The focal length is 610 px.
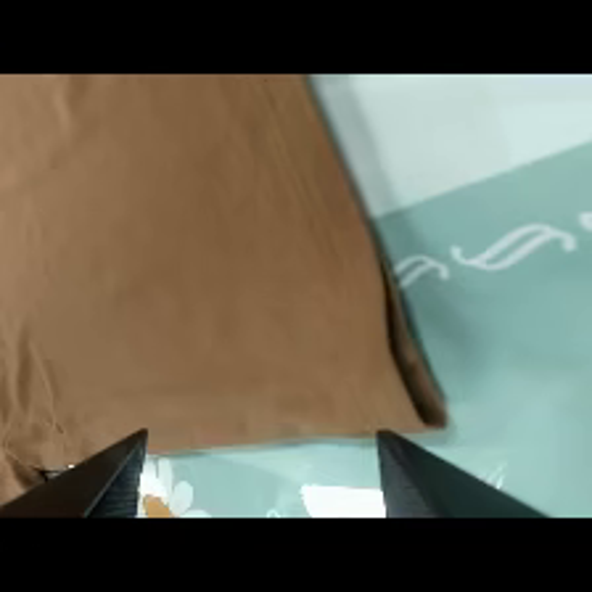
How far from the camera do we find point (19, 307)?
0.399m

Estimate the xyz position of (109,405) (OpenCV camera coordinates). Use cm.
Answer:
(-8.9, 4.7, 36.7)

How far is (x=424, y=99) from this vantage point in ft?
0.556

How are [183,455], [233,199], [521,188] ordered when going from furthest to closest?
1. [183,455]
2. [233,199]
3. [521,188]

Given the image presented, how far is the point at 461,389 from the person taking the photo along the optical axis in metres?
0.198

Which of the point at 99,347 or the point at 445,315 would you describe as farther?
the point at 99,347

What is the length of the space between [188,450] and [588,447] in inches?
8.07

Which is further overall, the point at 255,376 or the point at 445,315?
the point at 255,376

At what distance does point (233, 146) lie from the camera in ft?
0.732

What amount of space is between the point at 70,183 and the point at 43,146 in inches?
0.99

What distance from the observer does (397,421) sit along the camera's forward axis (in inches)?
8.69

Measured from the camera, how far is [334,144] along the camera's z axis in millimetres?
195

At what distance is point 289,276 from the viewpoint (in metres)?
0.229

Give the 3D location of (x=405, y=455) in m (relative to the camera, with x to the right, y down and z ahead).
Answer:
(0.042, 0.036, 0.171)

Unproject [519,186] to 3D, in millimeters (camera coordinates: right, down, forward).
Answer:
(69, -38, 160)

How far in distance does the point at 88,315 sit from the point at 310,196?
0.591 feet

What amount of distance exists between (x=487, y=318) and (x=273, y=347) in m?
0.093

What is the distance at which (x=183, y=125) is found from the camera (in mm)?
237

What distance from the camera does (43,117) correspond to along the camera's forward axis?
30.4 cm

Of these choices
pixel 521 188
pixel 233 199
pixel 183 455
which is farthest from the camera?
pixel 183 455

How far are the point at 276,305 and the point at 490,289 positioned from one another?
0.087 metres

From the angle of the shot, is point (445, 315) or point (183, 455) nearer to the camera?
point (445, 315)

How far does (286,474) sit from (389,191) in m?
0.147
